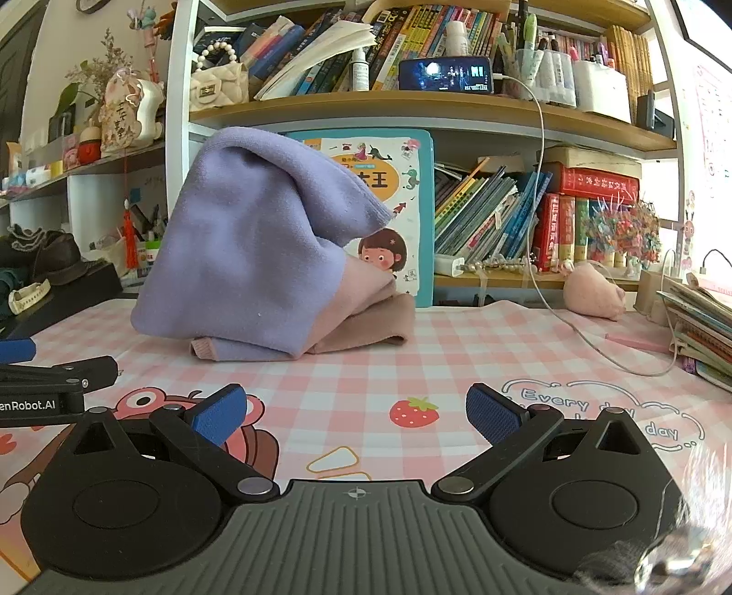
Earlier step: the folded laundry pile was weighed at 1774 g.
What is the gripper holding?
The gripper isn't holding anything; its jaws are open and empty.
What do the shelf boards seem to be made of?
Wood
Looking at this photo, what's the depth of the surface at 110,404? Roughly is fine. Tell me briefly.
Depth: 10 in.
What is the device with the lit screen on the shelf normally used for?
Calls, messages and watching videos
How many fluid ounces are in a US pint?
16 fluid ounces
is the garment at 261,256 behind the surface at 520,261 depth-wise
no
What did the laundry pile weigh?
1774 g
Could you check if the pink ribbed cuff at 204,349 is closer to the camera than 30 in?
yes
